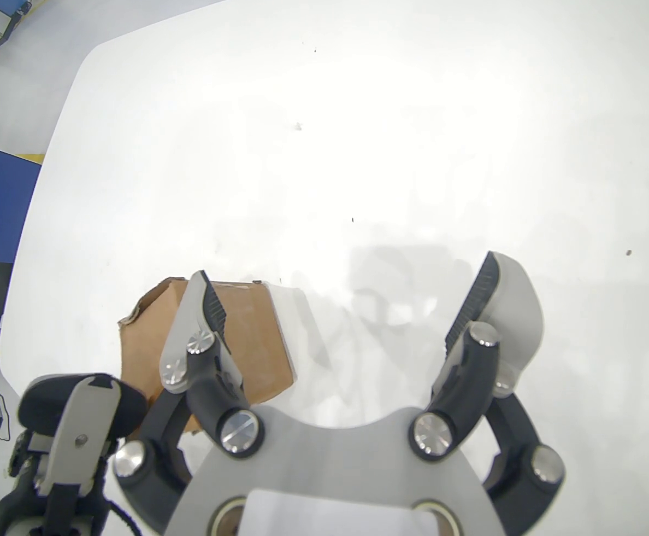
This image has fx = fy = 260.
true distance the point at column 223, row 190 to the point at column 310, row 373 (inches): 7.4
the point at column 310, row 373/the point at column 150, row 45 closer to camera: point at column 310, row 373
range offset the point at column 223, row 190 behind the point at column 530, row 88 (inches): 3.6
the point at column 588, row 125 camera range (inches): 5.9
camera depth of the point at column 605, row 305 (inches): 5.4
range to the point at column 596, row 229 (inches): 5.6
